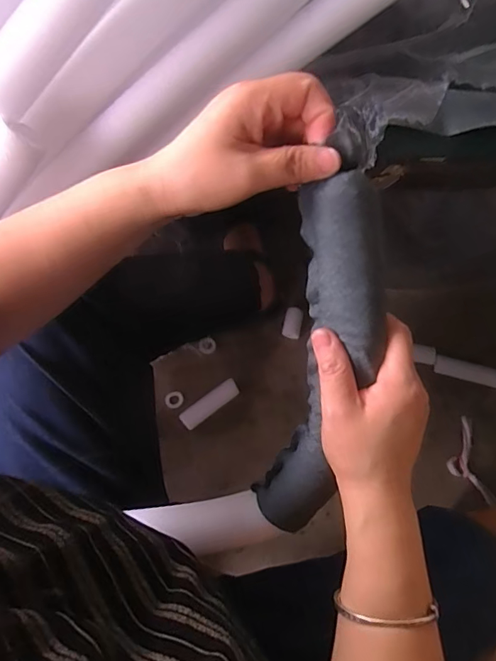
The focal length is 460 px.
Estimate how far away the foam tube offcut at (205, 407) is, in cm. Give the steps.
Opposite edges: (182, 424), (236, 384)
True size: about 16.0 cm
Apparent size = sqrt((236 - 182)^2 + (424 - 384)^2) = 67 px
Distance = focal length * true size / apparent size = 460 * 16.0 / 67 = 109.9 cm
